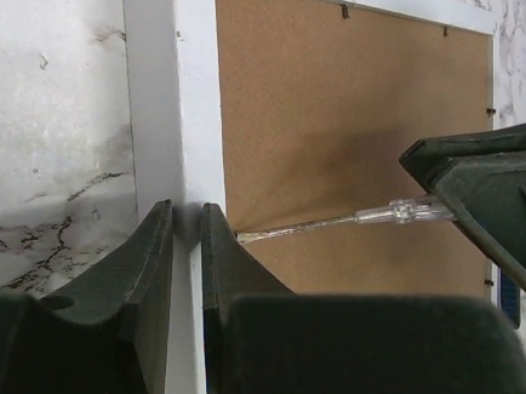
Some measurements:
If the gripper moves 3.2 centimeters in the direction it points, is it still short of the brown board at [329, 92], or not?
Yep
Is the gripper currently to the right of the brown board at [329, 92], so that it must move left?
Nope
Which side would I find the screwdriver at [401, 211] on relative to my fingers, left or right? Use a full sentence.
Compared with the jaws, the screwdriver at [401, 211] is off to the right.
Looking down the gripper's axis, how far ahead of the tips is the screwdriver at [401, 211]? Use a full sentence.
Measured along the approach axis, the fingertips are short of the screwdriver at [401, 211] by 0.027 meters.
